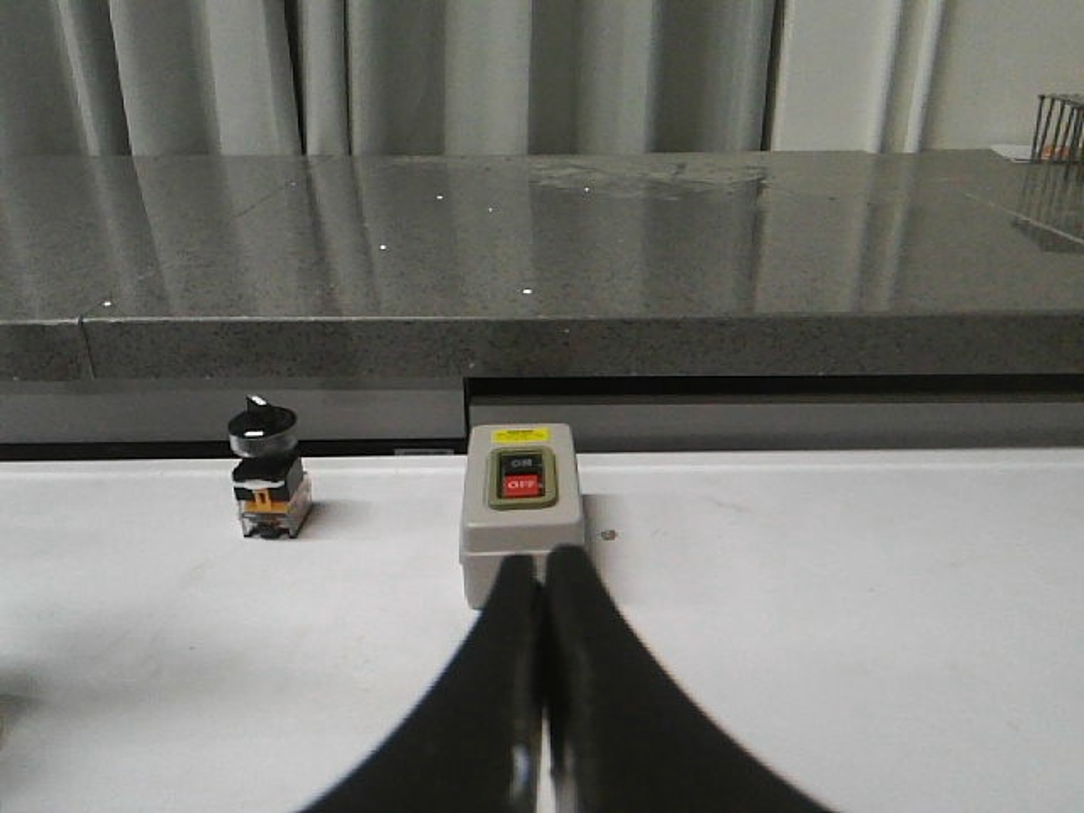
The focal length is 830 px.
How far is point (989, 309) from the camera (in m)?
0.52
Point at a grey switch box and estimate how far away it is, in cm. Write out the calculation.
Location: (520, 492)
Endpoints: (463, 517), (583, 513)
Size in pixels = √((583 - 463)² + (517 - 513)²) = 120 px
Real size ≈ 5.7 cm
Distance = focal length × real size / size in pixels = 830 × 5.7 / 120 = 39.4 cm
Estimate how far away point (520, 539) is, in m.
0.39
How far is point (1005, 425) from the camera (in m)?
0.56
